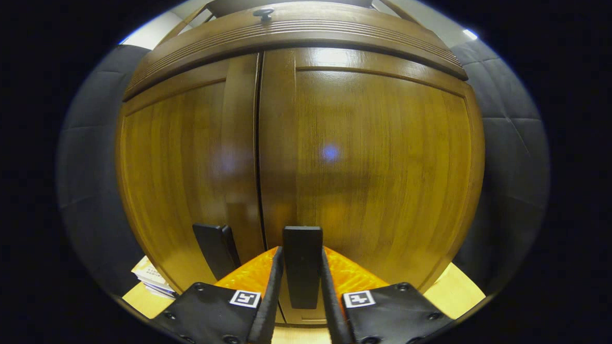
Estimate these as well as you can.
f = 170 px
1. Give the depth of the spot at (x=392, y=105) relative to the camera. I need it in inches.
4.9 inches
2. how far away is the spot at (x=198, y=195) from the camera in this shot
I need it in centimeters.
14.3 centimeters
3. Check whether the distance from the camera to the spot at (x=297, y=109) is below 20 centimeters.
yes
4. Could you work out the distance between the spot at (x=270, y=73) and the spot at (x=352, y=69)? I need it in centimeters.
7.5 centimeters
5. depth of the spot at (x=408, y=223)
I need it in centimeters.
14.2 centimeters
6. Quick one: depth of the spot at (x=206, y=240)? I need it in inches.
4.7 inches
